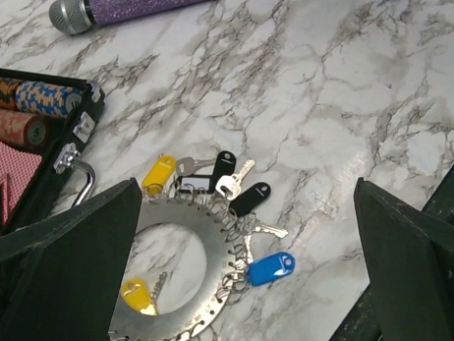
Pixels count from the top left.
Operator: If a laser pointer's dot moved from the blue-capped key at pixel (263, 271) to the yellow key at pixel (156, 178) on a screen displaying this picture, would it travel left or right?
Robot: Left
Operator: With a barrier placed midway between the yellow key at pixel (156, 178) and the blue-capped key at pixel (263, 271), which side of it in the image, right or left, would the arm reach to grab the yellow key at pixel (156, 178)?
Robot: Left
